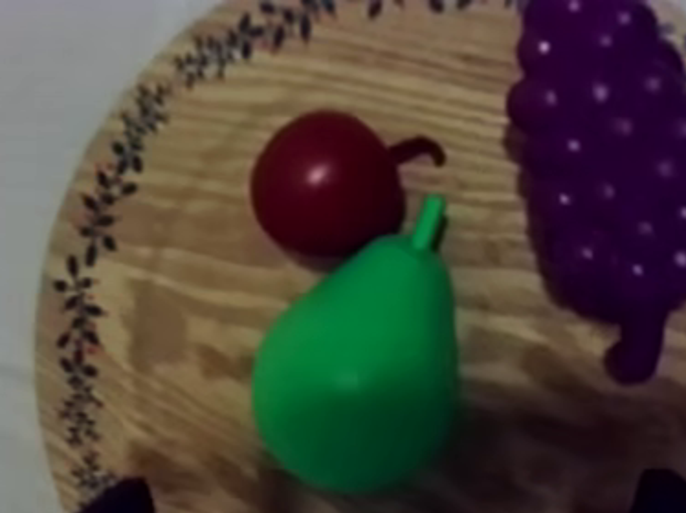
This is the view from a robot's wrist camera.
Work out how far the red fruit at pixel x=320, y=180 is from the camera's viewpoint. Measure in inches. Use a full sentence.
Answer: The red fruit at pixel x=320, y=180 is at a depth of 8.7 inches.
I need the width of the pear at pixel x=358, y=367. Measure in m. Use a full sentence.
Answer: The pear at pixel x=358, y=367 is roughly 0.062 meters across.
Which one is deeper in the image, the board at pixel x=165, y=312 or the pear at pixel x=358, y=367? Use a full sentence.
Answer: In this photo, of the pear at pixel x=358, y=367 and the board at pixel x=165, y=312, the more distant one is the board.
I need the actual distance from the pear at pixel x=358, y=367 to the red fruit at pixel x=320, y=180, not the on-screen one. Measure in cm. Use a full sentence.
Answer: Between the pear at pixel x=358, y=367 and the red fruit at pixel x=320, y=180, the distance is 6.3 centimeters.
